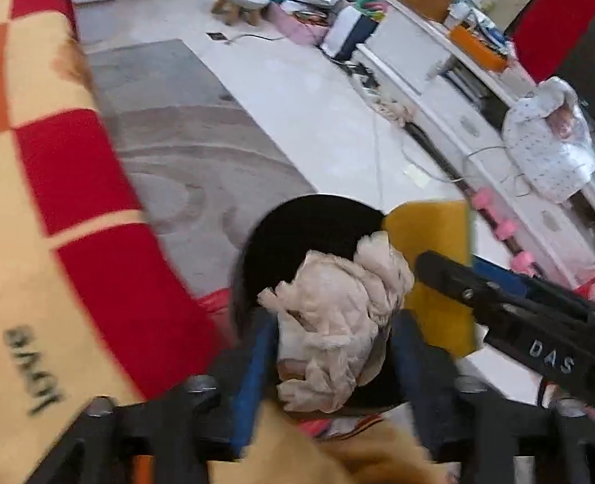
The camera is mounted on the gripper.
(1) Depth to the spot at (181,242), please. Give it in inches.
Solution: approx. 30.8 inches
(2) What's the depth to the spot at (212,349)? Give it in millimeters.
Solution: approx. 208 millimeters
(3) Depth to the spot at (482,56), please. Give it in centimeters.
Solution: approx. 112.4 centimeters
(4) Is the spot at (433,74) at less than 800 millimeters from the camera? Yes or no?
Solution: no
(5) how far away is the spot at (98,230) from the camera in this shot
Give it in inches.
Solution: approx. 8.3 inches
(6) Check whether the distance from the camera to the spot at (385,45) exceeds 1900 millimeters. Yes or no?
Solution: no
